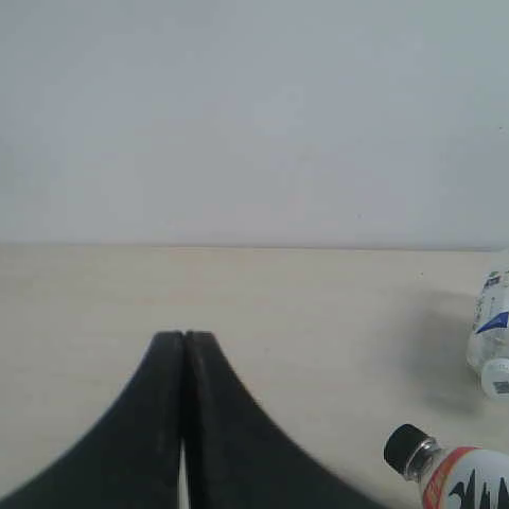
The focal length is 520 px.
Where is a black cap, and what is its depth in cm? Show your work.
Pixel: (403, 442)
Opposite edges: (390, 466), (415, 427)
Size in the image = sqrt((415 - 390)^2 + (466 - 427)^2) = 46 px
Actual size: about 2.9 cm
Distance from the camera = focal length * actual size / size in the image = 520 * 2.9 / 46 = 32.8 cm
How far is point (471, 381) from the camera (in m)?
0.454
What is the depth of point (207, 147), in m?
0.637
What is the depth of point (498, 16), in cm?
55.9
